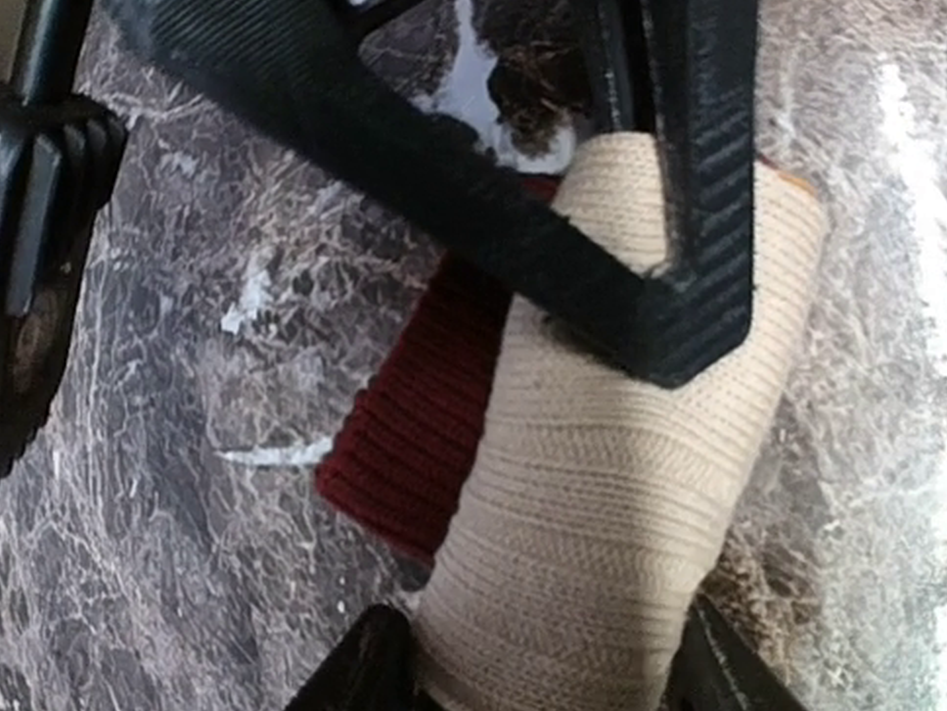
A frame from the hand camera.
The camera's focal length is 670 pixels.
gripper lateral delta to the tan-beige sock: 0.7 centimetres right
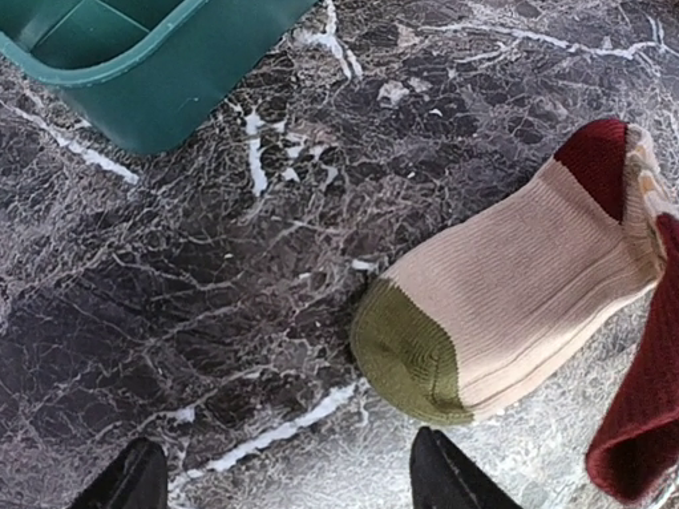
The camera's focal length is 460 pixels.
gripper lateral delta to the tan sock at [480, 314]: 8.2 centimetres right
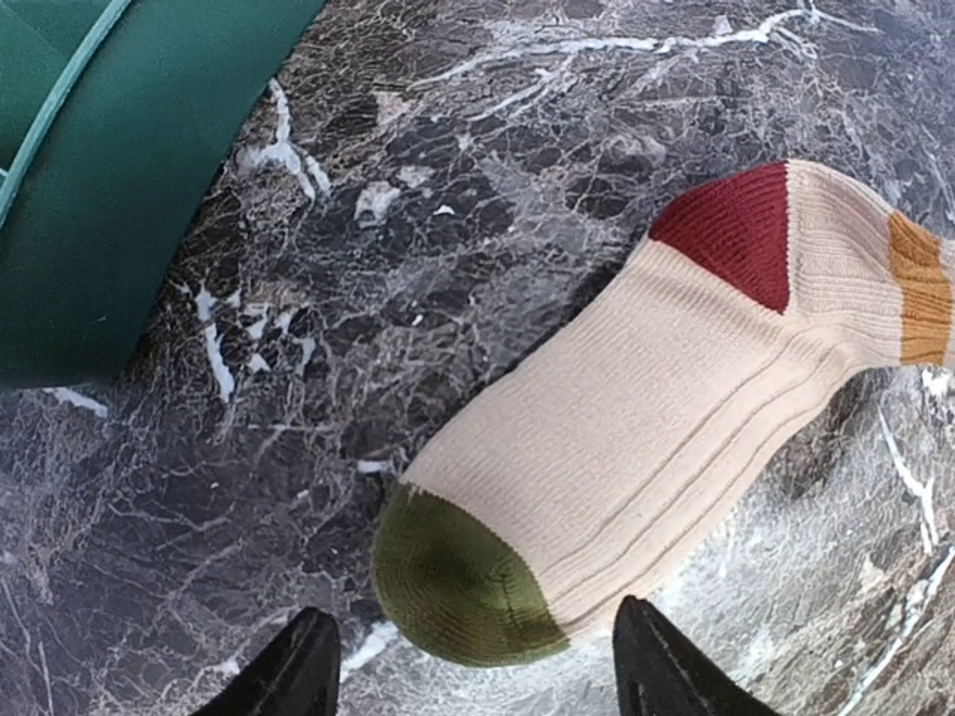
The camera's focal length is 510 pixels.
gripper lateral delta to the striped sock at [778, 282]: 9.4 centimetres right
